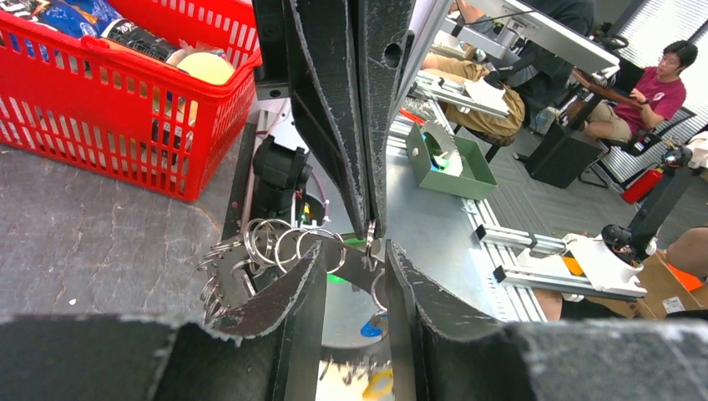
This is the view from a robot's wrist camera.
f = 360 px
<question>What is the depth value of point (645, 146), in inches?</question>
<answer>130.7 in.</answer>
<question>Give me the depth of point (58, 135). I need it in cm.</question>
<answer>Around 50.5 cm.</answer>
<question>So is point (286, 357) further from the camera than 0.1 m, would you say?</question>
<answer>No.</answer>
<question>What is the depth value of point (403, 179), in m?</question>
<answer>The camera is 0.870 m from point (403, 179).</answer>
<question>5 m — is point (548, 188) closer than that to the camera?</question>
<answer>Yes.</answer>
